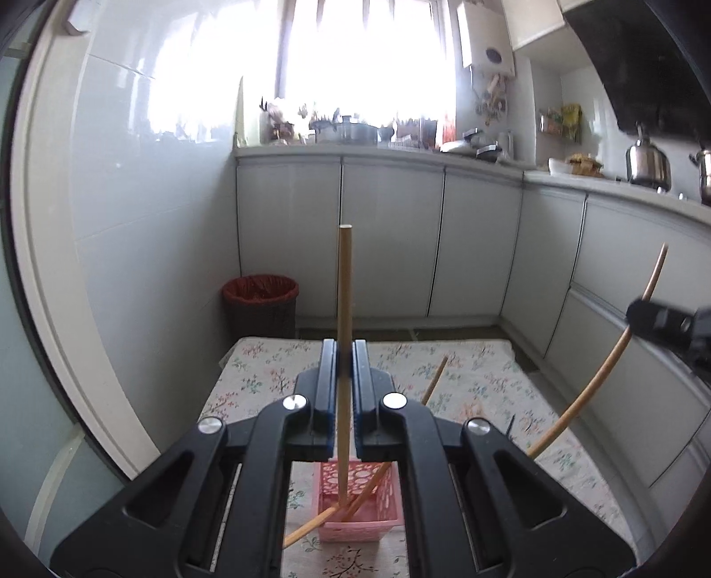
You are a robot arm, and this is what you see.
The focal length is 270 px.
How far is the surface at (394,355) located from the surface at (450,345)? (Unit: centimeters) Approx. 13.6cm.
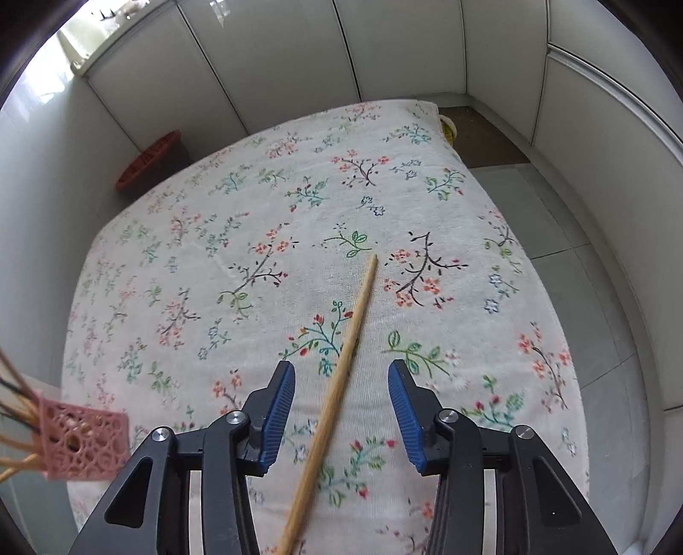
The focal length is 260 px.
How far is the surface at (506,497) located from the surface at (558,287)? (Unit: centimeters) Approx. 55.5cm.
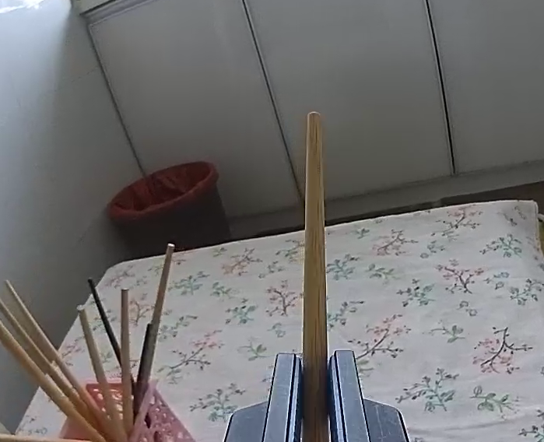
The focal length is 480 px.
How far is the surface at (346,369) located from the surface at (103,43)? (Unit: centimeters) Approx. 118.0cm.
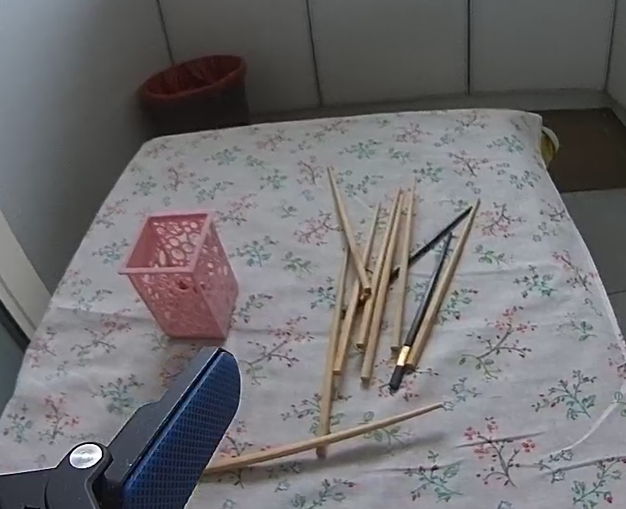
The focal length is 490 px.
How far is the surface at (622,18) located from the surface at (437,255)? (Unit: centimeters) Approx. 99.1cm.
